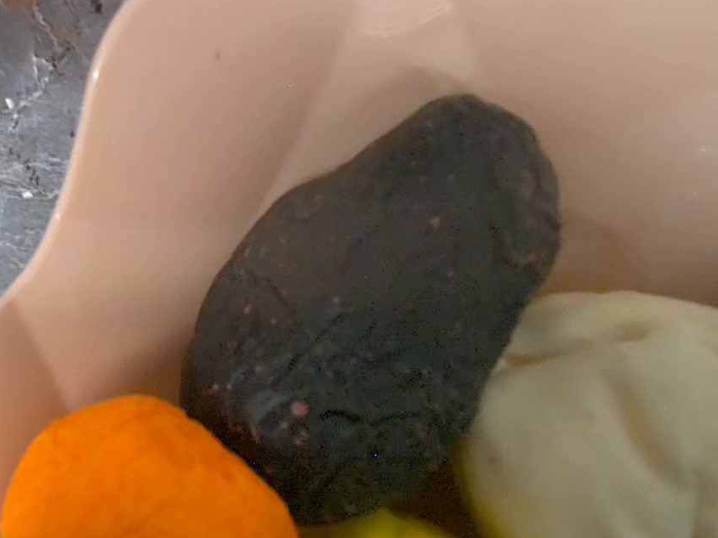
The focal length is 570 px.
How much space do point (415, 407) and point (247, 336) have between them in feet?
0.106

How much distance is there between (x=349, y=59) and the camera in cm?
12.5

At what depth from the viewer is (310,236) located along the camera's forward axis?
0.355ft

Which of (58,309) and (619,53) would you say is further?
(619,53)

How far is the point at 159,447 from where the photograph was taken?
8.9 cm

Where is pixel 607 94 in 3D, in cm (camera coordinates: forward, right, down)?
(14.7, 5.0, -3.5)

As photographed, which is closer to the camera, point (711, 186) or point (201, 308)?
point (201, 308)

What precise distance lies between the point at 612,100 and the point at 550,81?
1.5 cm

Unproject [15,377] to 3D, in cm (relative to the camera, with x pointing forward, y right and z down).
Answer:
(9.7, -6.6, 2.0)

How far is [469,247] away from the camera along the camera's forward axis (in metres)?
0.111

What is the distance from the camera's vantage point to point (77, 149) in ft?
0.309

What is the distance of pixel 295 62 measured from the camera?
117 mm

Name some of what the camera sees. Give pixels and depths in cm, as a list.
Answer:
- peach plate (372, 48): 12.7 cm
- dark avocado (372, 314): 10.5 cm

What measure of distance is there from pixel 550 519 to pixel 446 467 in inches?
0.95

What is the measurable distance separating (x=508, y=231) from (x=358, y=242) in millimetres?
26

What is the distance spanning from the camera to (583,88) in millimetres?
146

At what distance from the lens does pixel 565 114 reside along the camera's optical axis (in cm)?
14.9

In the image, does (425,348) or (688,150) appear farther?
(688,150)
